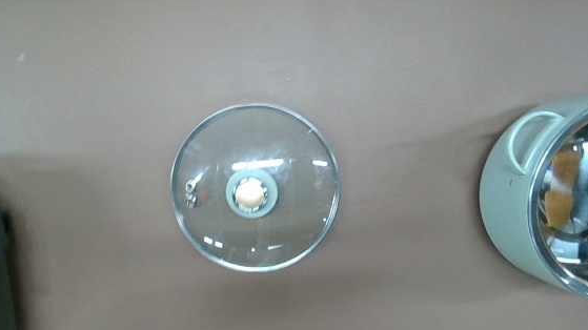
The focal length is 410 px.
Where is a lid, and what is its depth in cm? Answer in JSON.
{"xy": [254, 187], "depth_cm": 54.4}
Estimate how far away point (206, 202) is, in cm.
58.8
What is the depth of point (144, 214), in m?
0.597
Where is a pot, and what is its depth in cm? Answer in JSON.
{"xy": [521, 220], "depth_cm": 45.0}
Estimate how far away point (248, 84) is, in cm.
56.4
